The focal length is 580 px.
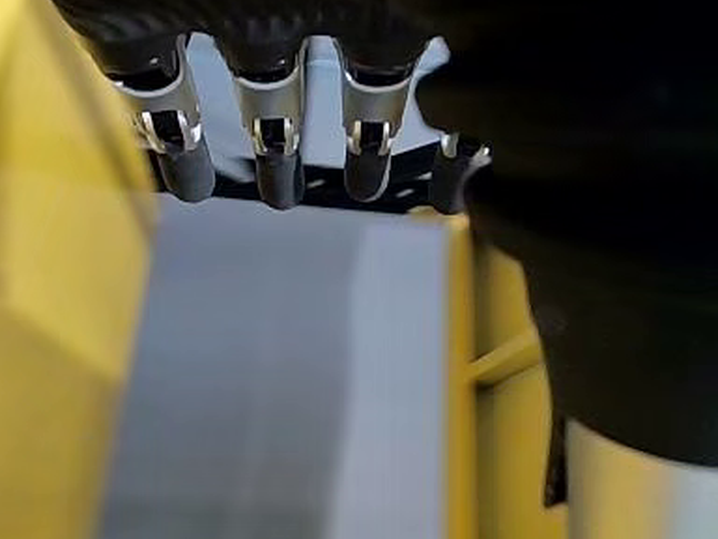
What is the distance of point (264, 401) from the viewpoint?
2.778 feet

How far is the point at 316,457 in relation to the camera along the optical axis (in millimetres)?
836

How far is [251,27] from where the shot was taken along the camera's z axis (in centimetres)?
9.7

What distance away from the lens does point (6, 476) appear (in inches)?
13.64

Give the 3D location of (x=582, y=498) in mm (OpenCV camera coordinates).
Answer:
(27, 28, 72)

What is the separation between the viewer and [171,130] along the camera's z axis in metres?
0.153

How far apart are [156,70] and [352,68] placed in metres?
0.046

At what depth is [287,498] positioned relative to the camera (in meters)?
0.805

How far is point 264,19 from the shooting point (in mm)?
93

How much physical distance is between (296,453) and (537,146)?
82.8cm

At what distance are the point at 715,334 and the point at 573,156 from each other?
0.021m

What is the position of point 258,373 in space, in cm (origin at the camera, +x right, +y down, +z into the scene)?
(-15.1, 15.7, 86.0)

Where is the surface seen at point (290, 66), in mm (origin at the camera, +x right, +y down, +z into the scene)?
(-18, -52, 155)

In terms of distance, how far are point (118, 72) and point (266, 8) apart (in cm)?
4.7

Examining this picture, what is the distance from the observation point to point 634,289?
58 millimetres

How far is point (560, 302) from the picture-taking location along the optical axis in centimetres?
6.4

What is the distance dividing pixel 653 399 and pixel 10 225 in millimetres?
373
